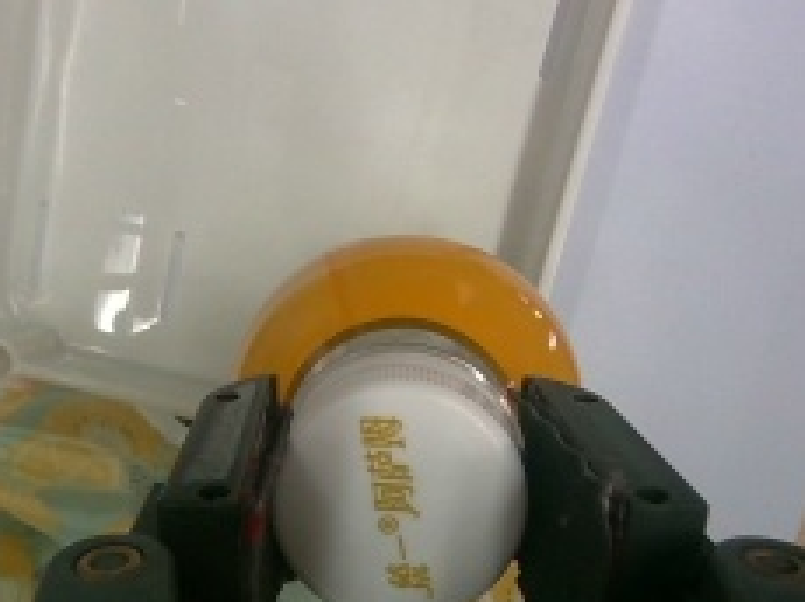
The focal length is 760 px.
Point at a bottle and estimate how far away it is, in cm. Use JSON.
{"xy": [404, 337], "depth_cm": 11.1}
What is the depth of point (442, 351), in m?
0.10
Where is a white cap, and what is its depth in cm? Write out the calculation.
Location: (397, 502)
Opposite edges: (278, 486), (523, 486)
Apparent size = 523 - 278 = 245 px
Physical size ≈ 3.0 cm
Depth = focal length · physical size / apparent size = 760 · 3.0 / 245 = 9.3 cm
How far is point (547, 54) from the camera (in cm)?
26.4
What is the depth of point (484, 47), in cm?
26.5
